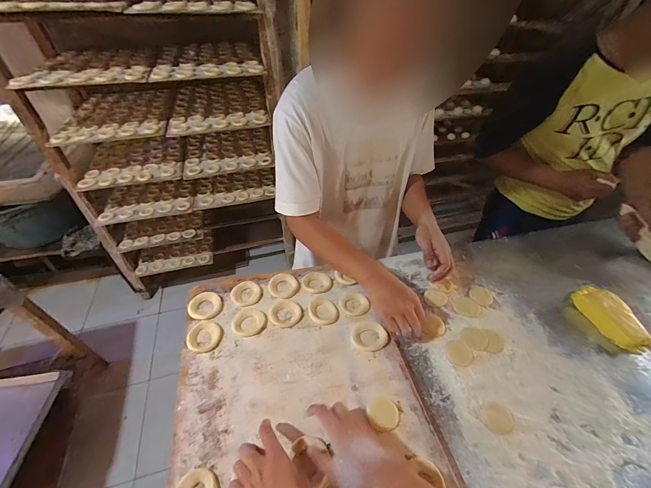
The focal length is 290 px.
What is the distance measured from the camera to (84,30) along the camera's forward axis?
1310mm

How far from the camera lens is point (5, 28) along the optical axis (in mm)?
1136

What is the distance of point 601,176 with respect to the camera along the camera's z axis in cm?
77.0

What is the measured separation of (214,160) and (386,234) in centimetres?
98.2

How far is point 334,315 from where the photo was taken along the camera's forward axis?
0.650 metres

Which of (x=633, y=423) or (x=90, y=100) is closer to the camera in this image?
(x=633, y=423)

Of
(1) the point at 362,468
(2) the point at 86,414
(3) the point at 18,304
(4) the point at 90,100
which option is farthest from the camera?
(4) the point at 90,100

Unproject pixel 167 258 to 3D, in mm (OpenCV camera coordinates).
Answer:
(-946, 86, 1744)

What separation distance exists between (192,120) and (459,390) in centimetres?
135.8

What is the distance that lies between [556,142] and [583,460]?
795 mm

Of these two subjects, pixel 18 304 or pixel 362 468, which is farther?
pixel 18 304

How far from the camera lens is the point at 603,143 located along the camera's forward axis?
2.741 feet

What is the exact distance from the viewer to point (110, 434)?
4.290ft

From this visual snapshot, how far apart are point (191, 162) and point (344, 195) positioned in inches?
38.81

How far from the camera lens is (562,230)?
3.109 ft

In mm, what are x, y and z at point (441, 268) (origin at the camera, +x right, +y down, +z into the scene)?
(263, 55, 659)

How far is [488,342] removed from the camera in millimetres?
620

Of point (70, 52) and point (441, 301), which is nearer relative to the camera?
point (441, 301)

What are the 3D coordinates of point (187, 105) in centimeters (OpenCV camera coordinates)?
(-66.4, -66.7, 139.5)

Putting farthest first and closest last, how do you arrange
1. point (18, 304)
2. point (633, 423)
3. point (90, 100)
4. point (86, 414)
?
1. point (90, 100)
2. point (86, 414)
3. point (18, 304)
4. point (633, 423)

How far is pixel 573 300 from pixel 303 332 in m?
0.657

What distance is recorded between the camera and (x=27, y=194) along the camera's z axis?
1317mm

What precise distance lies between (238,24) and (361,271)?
1451mm
